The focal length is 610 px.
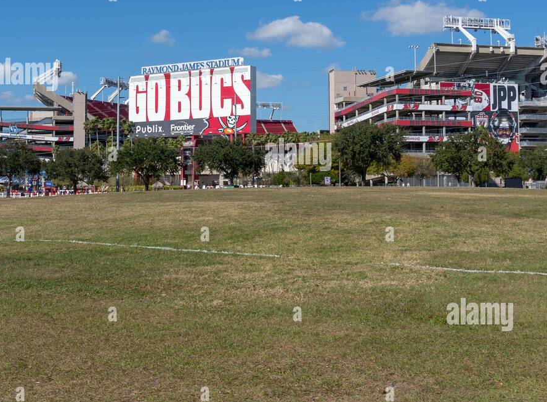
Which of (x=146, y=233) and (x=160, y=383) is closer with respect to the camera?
(x=160, y=383)

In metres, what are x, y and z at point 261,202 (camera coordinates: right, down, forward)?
(-0.81, 0.08, 41.52)

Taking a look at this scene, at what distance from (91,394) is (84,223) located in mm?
24025

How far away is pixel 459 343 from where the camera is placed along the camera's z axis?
11.4 meters

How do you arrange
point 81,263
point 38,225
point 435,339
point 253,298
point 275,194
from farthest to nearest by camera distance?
1. point 275,194
2. point 38,225
3. point 81,263
4. point 253,298
5. point 435,339

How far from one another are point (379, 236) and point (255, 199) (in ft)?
68.9

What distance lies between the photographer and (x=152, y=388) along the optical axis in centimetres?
922

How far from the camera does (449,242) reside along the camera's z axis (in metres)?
23.7

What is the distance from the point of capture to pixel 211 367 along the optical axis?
10220 mm

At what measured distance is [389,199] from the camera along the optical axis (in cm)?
4455

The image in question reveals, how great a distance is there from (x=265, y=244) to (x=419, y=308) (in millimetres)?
10496

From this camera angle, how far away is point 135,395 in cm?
892

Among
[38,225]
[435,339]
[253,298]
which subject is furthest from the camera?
[38,225]

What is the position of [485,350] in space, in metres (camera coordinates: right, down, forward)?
(3.82, 2.70, 10.90)

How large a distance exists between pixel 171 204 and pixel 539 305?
30695mm

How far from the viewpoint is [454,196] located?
48.4 metres

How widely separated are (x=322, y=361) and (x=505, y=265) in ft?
37.1

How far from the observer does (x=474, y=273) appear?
18.2 meters

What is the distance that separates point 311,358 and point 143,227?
20.4 meters

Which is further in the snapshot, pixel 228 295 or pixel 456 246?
pixel 456 246

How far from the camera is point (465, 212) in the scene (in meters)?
33.3

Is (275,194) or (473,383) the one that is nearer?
(473,383)

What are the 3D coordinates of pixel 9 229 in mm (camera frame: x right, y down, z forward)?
(-12943, 1412, 30435)
